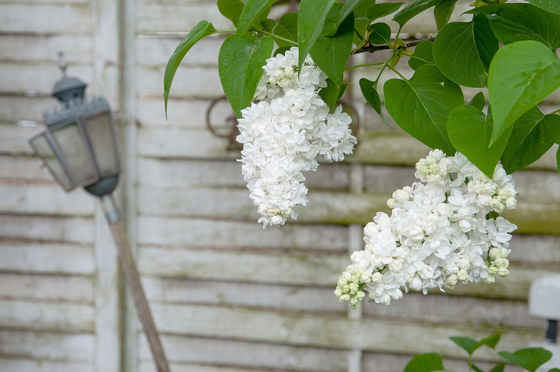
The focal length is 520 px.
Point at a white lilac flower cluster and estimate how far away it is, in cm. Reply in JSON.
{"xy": [435, 234], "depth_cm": 40.5}
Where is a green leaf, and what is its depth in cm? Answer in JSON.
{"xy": [181, 52], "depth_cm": 43.4}
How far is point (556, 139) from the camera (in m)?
0.415
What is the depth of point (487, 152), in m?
0.384
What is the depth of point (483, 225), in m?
0.413
